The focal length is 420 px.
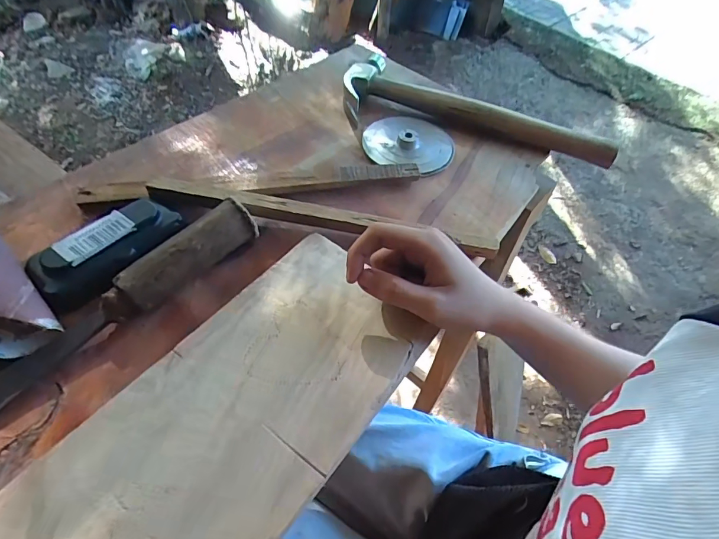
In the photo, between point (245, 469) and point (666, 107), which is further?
point (666, 107)

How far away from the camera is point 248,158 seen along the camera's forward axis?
1.414 ft

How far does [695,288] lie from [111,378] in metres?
1.662

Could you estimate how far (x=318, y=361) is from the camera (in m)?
0.288

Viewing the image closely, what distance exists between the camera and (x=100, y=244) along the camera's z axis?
32.4 cm

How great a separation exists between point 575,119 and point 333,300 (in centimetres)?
195.0

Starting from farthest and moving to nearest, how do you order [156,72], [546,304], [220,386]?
1. [156,72]
2. [546,304]
3. [220,386]

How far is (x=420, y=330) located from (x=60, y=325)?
0.791ft

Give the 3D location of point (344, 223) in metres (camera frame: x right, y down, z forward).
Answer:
(-0.012, -0.039, 0.360)

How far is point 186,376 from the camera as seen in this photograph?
0.277 meters

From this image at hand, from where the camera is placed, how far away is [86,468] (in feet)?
0.803

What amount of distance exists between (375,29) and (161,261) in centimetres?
238.3

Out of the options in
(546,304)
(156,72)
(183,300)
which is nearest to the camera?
(183,300)

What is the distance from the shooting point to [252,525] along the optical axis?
230 millimetres

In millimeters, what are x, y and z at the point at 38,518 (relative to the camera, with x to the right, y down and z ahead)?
(-163, 127, 231)

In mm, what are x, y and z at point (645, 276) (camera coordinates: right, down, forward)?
(996, 26, 1373)

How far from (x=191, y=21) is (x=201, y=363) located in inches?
102.41

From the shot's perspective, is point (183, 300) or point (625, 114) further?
point (625, 114)

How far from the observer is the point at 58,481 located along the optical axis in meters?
0.240

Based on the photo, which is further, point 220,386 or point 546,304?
point 546,304

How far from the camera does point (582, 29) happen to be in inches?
90.01

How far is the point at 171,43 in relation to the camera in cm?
231.7

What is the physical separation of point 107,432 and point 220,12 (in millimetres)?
2737
